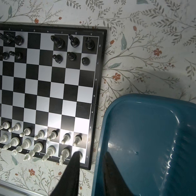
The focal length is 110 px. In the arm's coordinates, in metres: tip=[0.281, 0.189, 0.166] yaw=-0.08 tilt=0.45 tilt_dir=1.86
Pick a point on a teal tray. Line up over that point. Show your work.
Teal tray: at (152, 136)
Going straight down, the gripper lands at: (102, 116)
Gap right in the picture ≈ 0.105 m
Gap up in the picture ≈ -0.036 m
Picture right, in the arm's axes = (cos(yaw), sin(yaw)) = (cos(-0.08), sin(-0.08)) = (0.997, -0.080)
Picture up, in the arm's axes = (-sin(yaw), cos(yaw)) = (0.080, 0.997)
Move = gap right · picture right + gap up · picture up = 0.105 · (0.997, -0.080) + (-0.036) · (0.080, 0.997) = (0.102, -0.044) m
New position = tip + move = (0.281, 0.189) + (0.102, -0.044) = (0.383, 0.145) m
Distance to move = √(0.102² + (-0.044)²) = 0.111 m
Lined up before moving (within 0.02 m)? 0.111 ≥ 0.02, so no
